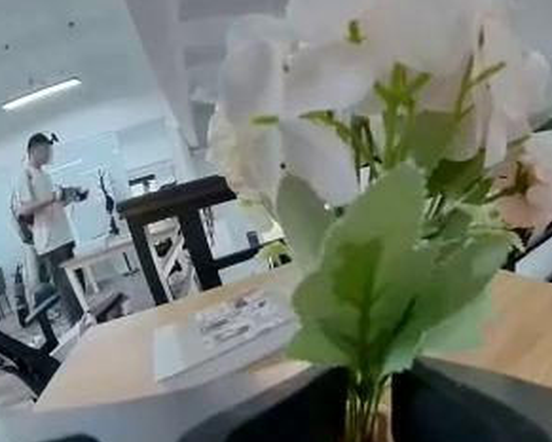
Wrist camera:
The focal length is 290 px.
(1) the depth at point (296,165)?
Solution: 9.9 centimetres
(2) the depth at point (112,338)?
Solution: 57.4 centimetres
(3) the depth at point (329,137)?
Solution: 9.4 centimetres
